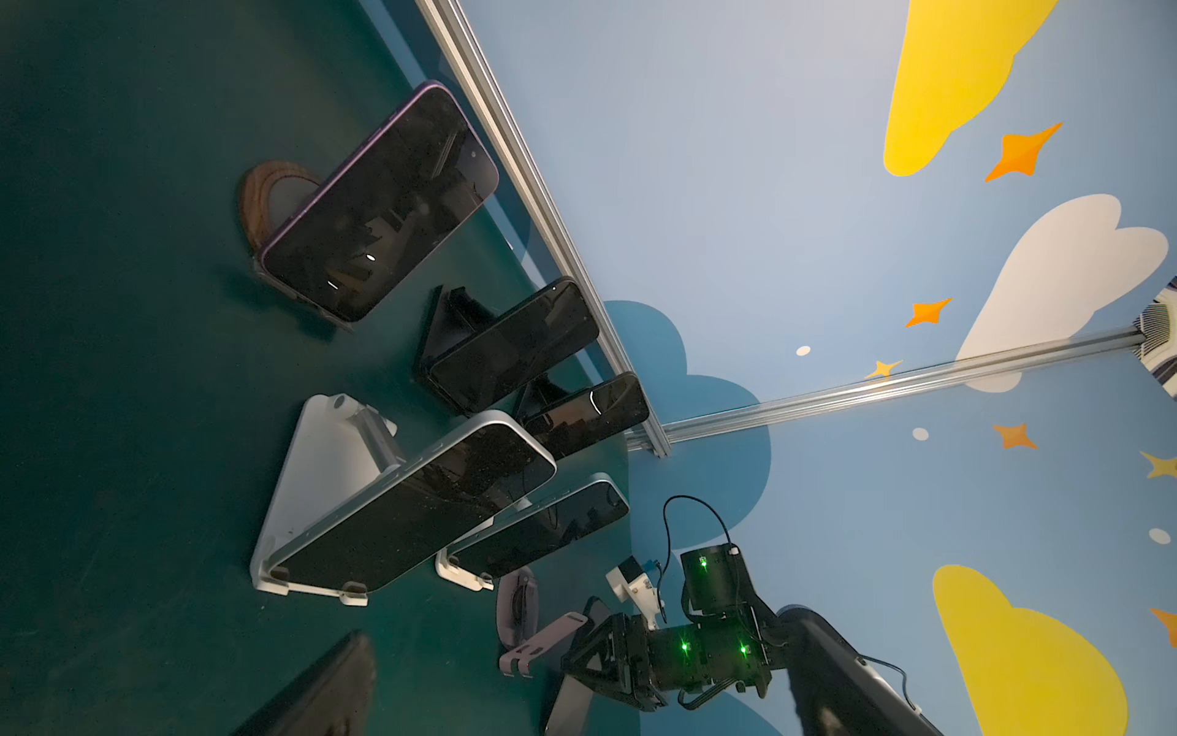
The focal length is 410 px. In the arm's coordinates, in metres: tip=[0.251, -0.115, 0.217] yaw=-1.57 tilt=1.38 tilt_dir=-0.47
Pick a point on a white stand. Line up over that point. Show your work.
White stand: pixel (345, 448)
Spot straight below the gripper: (107, 654)
Offset right in the image ≈ 0.061 m
Offset up in the image ≈ 0.110 m
Image right, in the arm's axes = (cos(yaw), sin(yaw)) = (cos(-1.57), sin(-1.57)) = (0.001, -1.000)
Image up, in the arm's axes = (-sin(yaw), cos(yaw)) = (1.000, 0.001)
Move = offset right × image right + offset up × image up = 0.061 × (0.001, -1.000) + 0.110 × (1.000, 0.001) = (0.110, -0.061) m
New position = tip + move = (0.251, -0.115) + (0.110, -0.061) = (0.361, -0.176) m
Length of the move = √(0.110² + (-0.061)²) = 0.126 m
Lined up already (within 0.02 m)? 0.126 ≥ 0.02, so no
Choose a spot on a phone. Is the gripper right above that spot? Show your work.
Phone: pixel (418, 177)
Spot straight below the gripper: (107, 654)
Offset right in the image ≈ -0.014 m (measured in the arm's xy plane; from this camera angle, the point appears right of the landing spot)
Offset up in the image ≈ 0.221 m
Image right, in the arm's axes = (cos(yaw), sin(yaw)) = (cos(-1.57), sin(-1.57)) = (0.001, -1.000)
Image up, in the arm's axes = (-sin(yaw), cos(yaw)) = (1.000, 0.001)
Move = offset right × image right + offset up × image up = -0.014 × (0.001, -1.000) + 0.221 × (1.000, 0.001) = (0.221, 0.014) m
New position = tip + move = (0.251, -0.115) + (0.221, 0.014) = (0.472, -0.101) m
Length of the move = √(0.221² + 0.014²) = 0.221 m
Lined up (within 0.02 m)? 0.221 ≥ 0.02, so no
